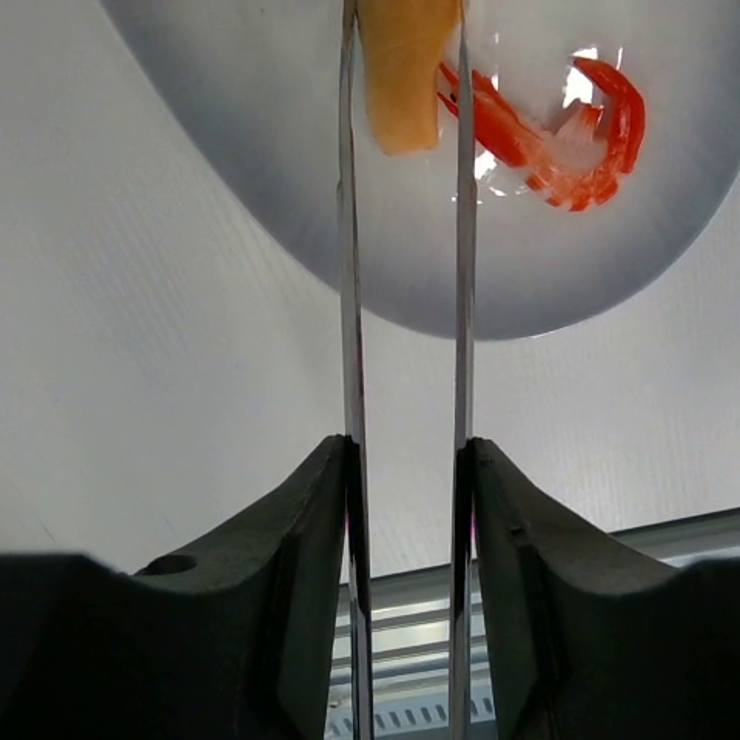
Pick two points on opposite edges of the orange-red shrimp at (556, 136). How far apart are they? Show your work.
True size ≈ 5.6 cm
Opposite edges: (484, 146), (645, 125)
Apparent size = √((645 - 484)² + (146 - 125)²) = 162 px
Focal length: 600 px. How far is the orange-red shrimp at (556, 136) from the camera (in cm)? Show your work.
Distance = focal length · true size / apparent size = 600 · 5.6 / 162 = 20.7 cm
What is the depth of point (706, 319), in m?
0.26
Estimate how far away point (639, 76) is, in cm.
20.3
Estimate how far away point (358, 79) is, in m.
0.20
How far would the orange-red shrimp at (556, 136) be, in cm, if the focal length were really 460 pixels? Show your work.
Distance = focal length · true size / apparent size = 460 · 5.6 / 162 = 15.9 cm
